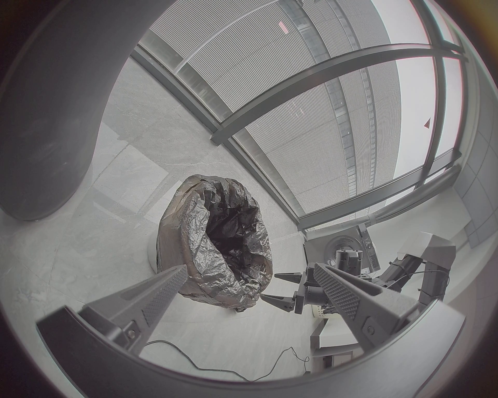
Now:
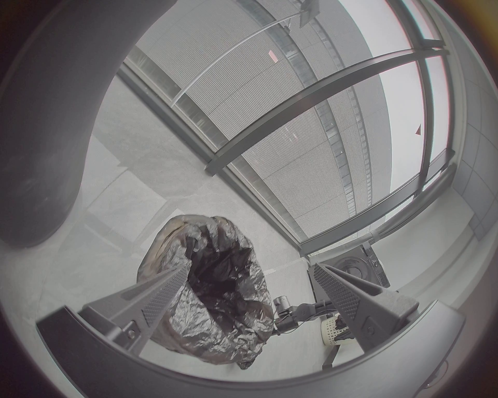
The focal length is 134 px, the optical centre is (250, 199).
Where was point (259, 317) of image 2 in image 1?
[262, 270]
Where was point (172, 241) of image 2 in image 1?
[191, 195]
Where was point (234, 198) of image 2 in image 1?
[237, 169]
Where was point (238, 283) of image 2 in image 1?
[245, 238]
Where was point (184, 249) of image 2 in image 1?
[203, 201]
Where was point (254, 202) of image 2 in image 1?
[257, 174]
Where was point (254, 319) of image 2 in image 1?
[258, 271]
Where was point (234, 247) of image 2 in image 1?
[242, 205]
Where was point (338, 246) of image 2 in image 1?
[334, 224]
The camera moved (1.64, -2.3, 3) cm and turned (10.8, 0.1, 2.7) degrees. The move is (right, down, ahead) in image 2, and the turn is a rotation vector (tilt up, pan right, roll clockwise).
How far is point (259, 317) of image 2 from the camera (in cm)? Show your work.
Match in image 1: (262, 270)
Lens distortion: too large to triangulate
Estimated depth ≈ 20.2 cm
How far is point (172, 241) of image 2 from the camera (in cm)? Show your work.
Match in image 1: (191, 195)
Lens distortion: too large to triangulate
Estimated depth ≈ 15.6 cm
